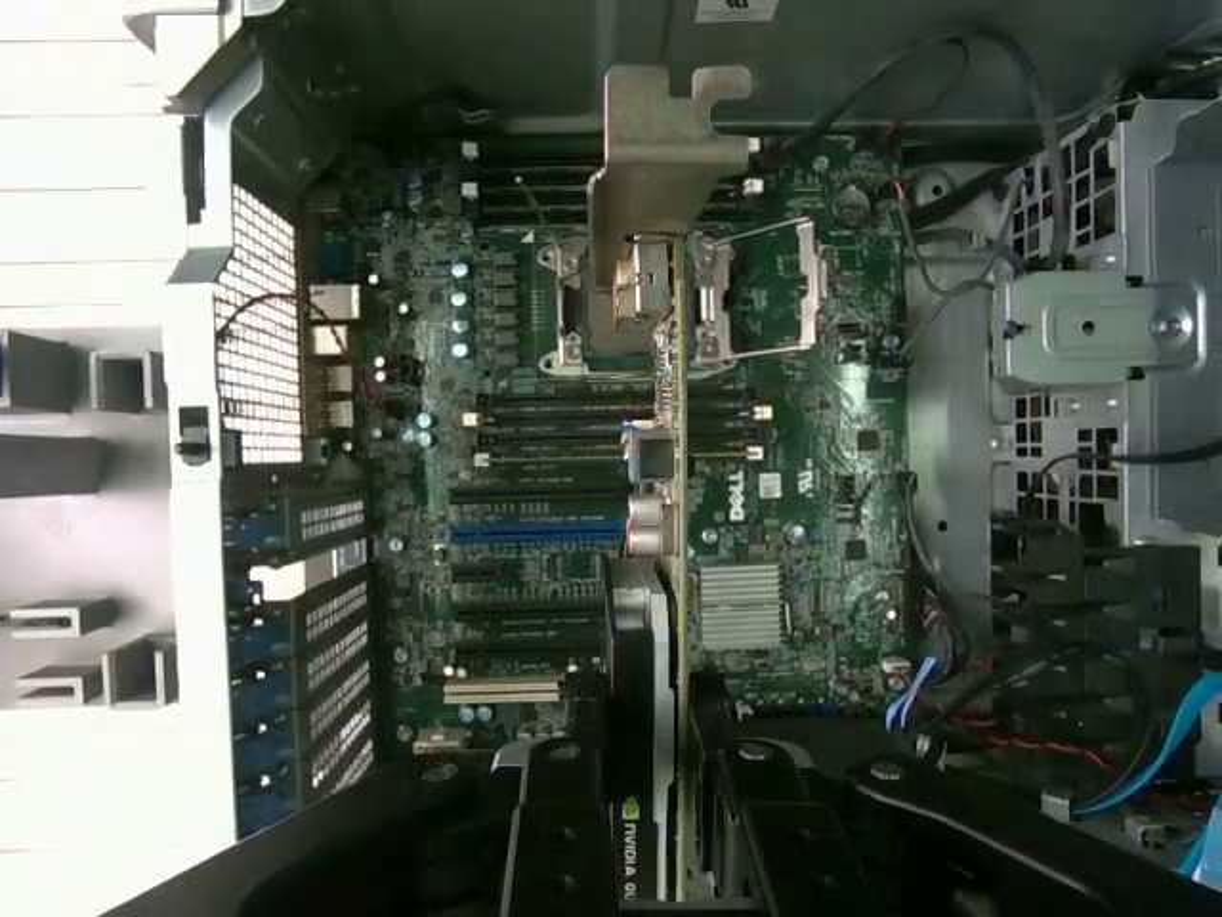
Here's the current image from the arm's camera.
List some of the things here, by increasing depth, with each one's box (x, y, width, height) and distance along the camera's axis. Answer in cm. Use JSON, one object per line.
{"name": "blue cable", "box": [1075, 672, 147, 144], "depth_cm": 30.2}
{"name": "blue cable", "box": [884, 657, 54, 77], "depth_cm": 30.9}
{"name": "black cable", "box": [926, 642, 233, 166], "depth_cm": 31.2}
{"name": "black cable", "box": [1023, 437, 199, 75], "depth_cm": 32.0}
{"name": "green motherboard", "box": [311, 138, 600, 615], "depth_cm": 39.4}
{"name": "silver heatsink", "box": [697, 564, 86, 87], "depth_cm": 39.7}
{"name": "black cable", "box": [915, 227, 110, 48], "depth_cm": 40.1}
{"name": "black cable", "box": [915, 585, 57, 101], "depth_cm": 40.1}
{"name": "black cable", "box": [909, 160, 114, 71], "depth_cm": 41.0}

